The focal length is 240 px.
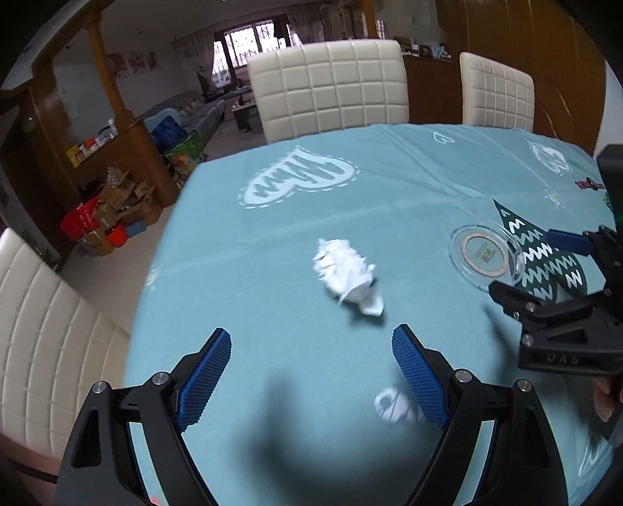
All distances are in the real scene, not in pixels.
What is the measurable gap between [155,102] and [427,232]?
448.3 centimetres

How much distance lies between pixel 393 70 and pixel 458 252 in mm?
536

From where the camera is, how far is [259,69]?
0.411 m

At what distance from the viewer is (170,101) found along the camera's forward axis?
293.6cm

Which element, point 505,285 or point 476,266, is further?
point 476,266

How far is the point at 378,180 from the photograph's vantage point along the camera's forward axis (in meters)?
0.286

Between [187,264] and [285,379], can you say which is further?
[187,264]

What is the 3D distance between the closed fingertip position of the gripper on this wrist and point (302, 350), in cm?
4.8

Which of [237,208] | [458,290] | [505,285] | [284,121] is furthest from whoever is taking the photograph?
[284,121]

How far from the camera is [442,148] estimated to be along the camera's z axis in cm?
33.0

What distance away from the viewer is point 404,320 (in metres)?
0.170

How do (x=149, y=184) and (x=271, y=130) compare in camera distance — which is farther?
(x=149, y=184)

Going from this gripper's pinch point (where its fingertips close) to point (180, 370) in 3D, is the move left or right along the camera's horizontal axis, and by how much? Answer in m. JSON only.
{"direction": "left", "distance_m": 0.050}

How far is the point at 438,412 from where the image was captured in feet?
0.198

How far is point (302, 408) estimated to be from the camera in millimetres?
141

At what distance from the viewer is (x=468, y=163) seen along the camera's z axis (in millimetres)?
295

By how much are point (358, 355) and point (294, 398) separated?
0.055m

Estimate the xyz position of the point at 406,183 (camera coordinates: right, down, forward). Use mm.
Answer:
(120, -103, 276)

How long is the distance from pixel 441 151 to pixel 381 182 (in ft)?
0.509

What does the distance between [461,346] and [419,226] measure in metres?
0.129

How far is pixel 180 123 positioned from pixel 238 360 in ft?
9.150

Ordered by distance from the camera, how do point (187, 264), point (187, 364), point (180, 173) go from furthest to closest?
point (180, 173) → point (187, 264) → point (187, 364)

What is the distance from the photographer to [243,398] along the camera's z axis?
15.0 cm

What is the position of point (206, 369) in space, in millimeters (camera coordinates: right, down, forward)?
(-42, 42, 83)

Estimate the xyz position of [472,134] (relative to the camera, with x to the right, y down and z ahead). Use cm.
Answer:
(33.9, -27.5, 36.6)

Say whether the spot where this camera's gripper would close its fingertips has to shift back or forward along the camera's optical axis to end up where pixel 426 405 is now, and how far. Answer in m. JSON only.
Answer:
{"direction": "back", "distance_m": 0.060}

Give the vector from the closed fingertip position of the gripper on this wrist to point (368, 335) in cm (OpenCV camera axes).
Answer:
(4.2, 1.7, 3.8)
